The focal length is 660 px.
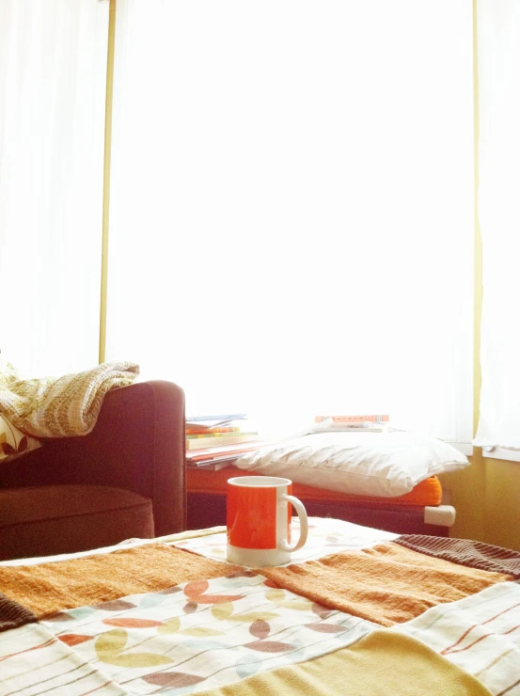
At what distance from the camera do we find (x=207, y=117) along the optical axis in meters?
2.80

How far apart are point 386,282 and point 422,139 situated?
51cm

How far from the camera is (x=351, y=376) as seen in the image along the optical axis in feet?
7.73

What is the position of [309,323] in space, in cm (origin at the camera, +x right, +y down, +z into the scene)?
(18, -9, 244)

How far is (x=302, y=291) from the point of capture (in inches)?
97.3

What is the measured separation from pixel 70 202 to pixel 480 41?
176 centimetres

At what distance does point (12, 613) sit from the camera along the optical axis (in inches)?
23.8

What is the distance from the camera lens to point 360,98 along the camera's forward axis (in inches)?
96.0

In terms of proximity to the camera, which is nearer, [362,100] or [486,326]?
[486,326]

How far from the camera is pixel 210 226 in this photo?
2.73m

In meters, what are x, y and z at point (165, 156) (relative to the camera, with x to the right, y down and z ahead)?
(-0.41, -0.83, 2.88)

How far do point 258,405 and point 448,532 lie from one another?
0.93 meters

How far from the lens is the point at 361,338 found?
2346 mm

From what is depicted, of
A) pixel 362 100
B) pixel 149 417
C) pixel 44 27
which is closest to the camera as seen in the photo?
pixel 149 417

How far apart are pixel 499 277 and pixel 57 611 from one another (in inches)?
68.1

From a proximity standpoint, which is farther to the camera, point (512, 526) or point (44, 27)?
point (44, 27)

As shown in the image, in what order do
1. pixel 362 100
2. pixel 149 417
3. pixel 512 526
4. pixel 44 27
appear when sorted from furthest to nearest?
pixel 44 27
pixel 362 100
pixel 512 526
pixel 149 417

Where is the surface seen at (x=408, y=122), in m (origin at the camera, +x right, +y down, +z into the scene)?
(0.52, -0.79, 2.33)

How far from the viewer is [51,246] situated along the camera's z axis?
9.46 ft

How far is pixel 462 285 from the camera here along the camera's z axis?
2.19 metres

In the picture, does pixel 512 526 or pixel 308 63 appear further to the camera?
pixel 308 63

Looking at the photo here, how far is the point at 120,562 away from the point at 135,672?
0.31 meters

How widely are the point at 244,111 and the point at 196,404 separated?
3.96 ft
